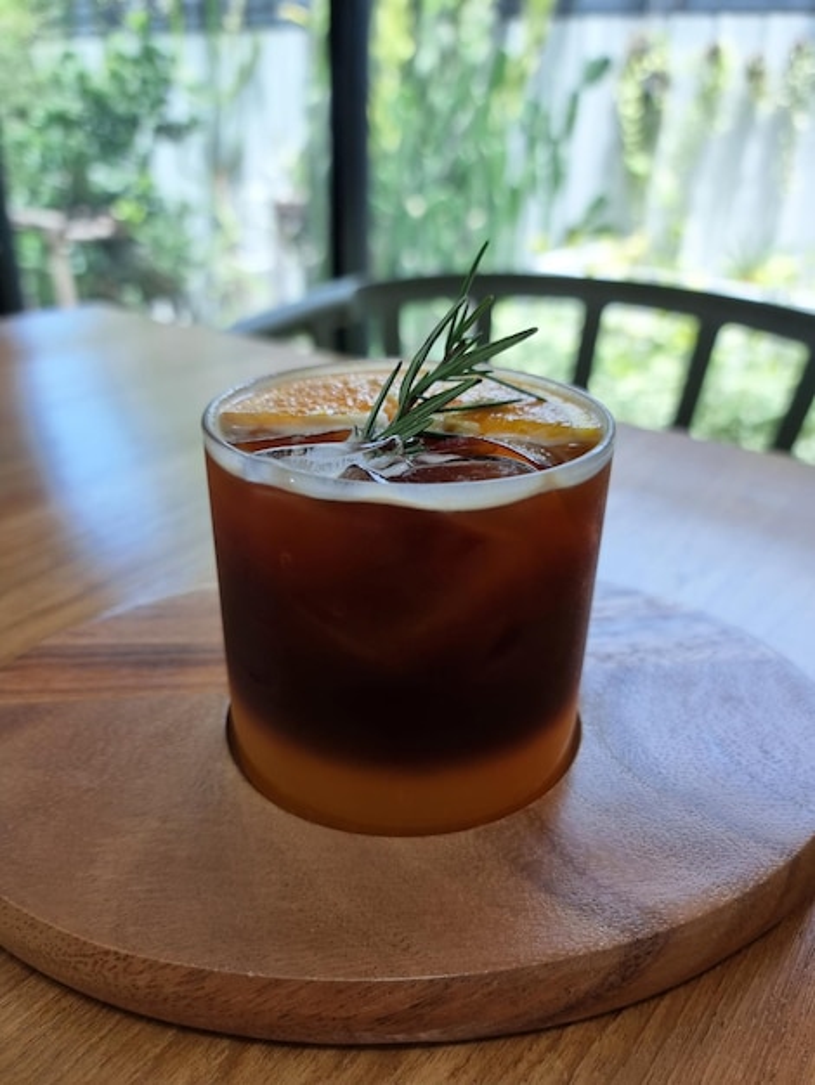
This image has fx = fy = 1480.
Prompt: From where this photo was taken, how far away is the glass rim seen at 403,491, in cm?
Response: 28.2 centimeters

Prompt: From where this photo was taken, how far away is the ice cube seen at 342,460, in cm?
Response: 29.4 centimeters

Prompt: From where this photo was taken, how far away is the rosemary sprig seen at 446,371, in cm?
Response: 31.9 centimeters

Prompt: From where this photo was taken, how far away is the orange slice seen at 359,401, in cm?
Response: 32.8 centimeters

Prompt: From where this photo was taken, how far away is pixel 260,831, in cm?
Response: 30.8 centimeters

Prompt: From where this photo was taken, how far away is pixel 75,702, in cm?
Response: 35.0 centimeters

